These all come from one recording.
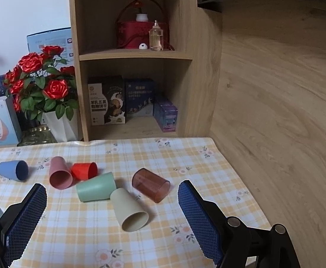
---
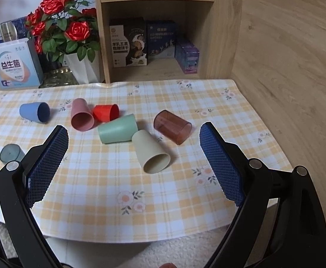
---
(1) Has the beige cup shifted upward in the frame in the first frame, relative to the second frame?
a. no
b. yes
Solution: a
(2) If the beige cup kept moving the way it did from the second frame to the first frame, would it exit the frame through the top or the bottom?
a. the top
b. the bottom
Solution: b
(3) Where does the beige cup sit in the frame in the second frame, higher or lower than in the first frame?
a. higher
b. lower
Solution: a
